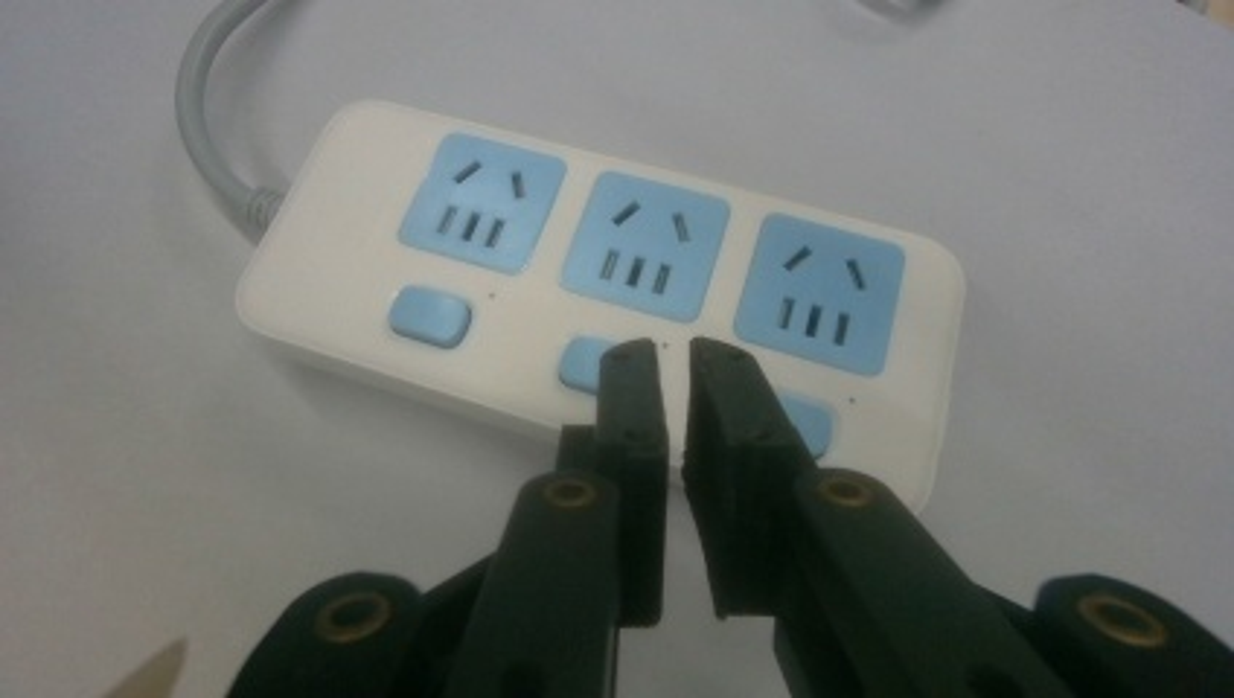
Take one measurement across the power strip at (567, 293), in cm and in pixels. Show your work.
Physical span ≈ 16.3 cm
Edge pixels: (276, 223), (946, 386)
Span in the image = sqrt((946 - 276)^2 + (386 - 223)^2) = 690 px
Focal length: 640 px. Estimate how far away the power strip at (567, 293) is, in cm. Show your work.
Distance from the camera = focal length * physical span / span in the image = 640 * 16.3 / 690 = 15.1 cm
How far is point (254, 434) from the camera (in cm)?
17.0
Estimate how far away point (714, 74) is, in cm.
20.3
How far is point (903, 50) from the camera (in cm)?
20.4
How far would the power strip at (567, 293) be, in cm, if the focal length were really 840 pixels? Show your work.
Distance from the camera = focal length * physical span / span in the image = 840 * 16.3 / 690 = 19.8 cm
